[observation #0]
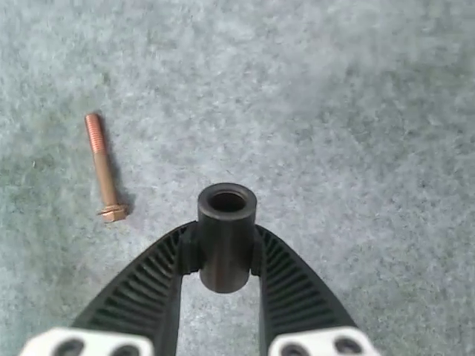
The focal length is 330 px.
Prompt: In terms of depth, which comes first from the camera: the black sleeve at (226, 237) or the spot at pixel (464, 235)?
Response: The black sleeve at (226, 237)

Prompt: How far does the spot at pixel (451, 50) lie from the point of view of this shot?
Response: 0.195 m

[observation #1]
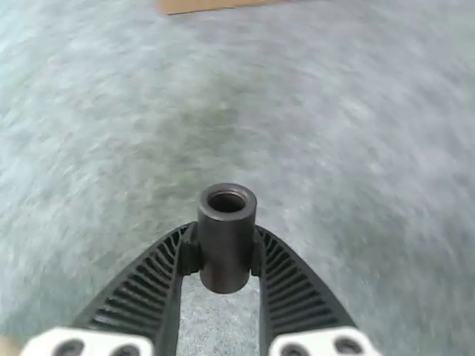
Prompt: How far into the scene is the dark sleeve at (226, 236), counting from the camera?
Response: 0.111 m

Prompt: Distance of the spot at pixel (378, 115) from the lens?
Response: 0.236 m

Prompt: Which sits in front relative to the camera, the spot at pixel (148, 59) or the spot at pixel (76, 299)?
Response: The spot at pixel (76, 299)

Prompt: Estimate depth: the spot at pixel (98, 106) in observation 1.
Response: 0.292 m

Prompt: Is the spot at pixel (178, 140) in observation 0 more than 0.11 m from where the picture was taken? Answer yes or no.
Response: Yes

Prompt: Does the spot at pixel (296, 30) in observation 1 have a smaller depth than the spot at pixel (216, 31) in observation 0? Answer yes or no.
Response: No

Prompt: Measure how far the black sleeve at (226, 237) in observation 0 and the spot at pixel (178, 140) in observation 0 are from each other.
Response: 0.129 m

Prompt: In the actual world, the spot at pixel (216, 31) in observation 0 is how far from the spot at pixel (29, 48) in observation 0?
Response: 0.136 m

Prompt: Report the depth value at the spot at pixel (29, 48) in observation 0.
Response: 0.237 m

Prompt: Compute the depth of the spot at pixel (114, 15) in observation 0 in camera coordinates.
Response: 0.226 m

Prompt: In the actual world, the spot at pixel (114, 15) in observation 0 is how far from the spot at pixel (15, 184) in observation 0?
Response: 0.141 m

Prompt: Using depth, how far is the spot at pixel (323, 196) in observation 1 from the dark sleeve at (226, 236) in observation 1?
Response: 0.131 m

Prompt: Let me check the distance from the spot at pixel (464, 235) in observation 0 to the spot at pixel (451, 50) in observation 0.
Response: 0.110 m

